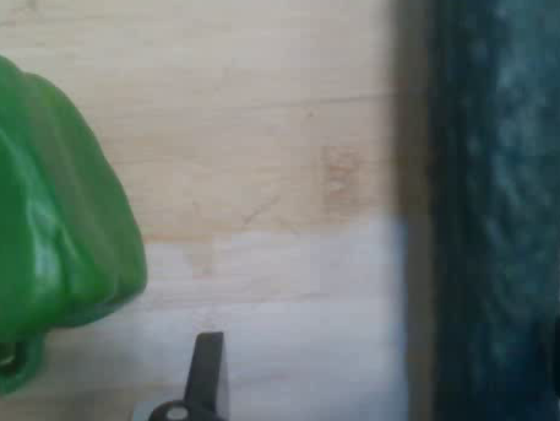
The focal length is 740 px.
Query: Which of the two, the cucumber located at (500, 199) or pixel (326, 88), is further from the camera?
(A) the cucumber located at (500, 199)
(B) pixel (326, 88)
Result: (B) pixel (326, 88)
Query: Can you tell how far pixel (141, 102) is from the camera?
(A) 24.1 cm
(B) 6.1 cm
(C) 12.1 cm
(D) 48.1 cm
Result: (A) 24.1 cm
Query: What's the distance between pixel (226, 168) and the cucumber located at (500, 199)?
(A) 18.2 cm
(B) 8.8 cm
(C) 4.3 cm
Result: (B) 8.8 cm
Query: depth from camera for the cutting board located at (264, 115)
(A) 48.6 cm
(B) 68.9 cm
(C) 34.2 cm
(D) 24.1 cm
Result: (D) 24.1 cm
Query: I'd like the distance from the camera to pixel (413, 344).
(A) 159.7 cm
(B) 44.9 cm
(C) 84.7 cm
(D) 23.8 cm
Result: (D) 23.8 cm
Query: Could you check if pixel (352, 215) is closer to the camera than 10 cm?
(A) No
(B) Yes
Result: (A) No
